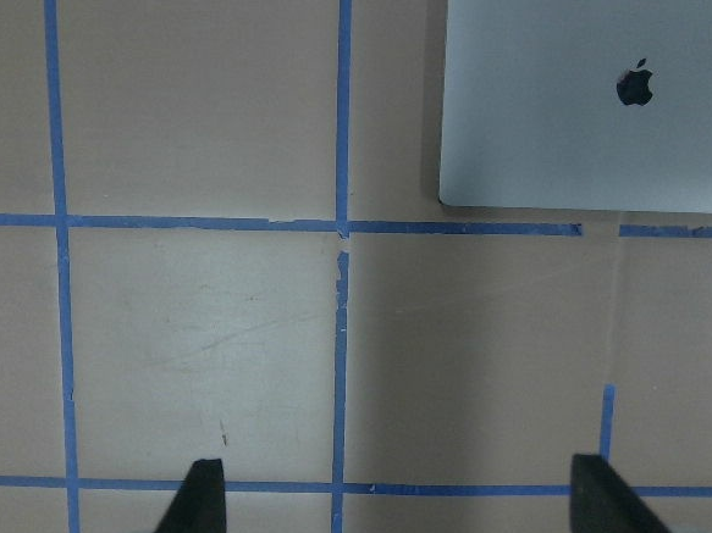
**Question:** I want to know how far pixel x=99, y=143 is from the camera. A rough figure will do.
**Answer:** ~47 centimetres

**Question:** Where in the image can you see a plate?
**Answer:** No plate in this image

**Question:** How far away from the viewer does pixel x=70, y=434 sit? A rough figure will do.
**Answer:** ~51 centimetres

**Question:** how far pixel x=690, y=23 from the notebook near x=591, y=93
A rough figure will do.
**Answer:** ~10 centimetres

